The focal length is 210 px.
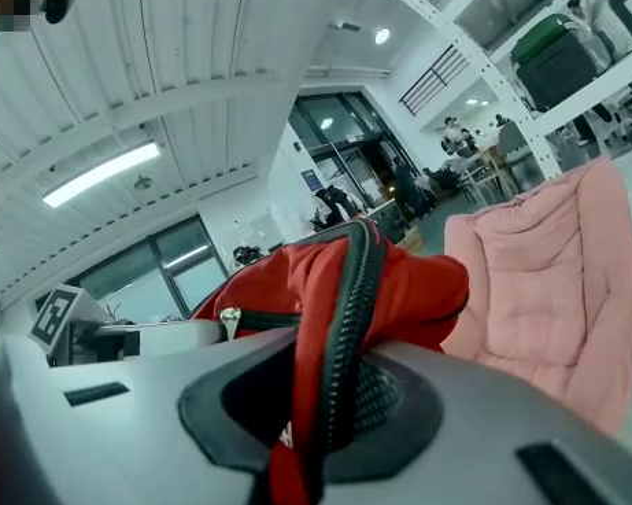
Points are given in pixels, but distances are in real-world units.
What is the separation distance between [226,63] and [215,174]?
6.163 ft

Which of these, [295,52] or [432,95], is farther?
[432,95]

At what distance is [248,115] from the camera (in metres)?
2.121

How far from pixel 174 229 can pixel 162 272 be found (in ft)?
2.364

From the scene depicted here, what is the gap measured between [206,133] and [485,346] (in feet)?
9.568

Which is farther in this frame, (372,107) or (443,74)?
(372,107)

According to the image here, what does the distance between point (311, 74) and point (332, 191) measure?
3373mm

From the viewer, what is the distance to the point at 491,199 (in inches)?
84.18

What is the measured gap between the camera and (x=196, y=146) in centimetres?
211.0

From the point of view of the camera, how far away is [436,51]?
3373 millimetres

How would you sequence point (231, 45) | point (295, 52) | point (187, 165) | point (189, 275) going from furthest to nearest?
point (189, 275)
point (187, 165)
point (295, 52)
point (231, 45)

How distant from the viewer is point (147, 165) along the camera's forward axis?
1876 mm

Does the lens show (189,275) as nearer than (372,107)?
Yes

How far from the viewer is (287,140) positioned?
368.7 centimetres

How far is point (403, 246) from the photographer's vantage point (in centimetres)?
238.9

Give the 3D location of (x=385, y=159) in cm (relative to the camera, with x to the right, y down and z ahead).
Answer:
(182.1, -236.4, 484.1)

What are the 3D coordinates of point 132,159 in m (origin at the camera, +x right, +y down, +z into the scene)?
(-1.586, -0.751, 1.306)

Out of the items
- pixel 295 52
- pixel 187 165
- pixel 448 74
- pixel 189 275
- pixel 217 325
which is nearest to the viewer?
pixel 217 325

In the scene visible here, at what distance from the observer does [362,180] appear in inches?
178.17

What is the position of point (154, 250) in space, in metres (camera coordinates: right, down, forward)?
(-2.591, 0.024, 2.822)

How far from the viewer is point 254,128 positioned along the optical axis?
94.15 inches

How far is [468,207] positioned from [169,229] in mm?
4921

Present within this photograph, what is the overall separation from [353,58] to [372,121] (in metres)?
1.826
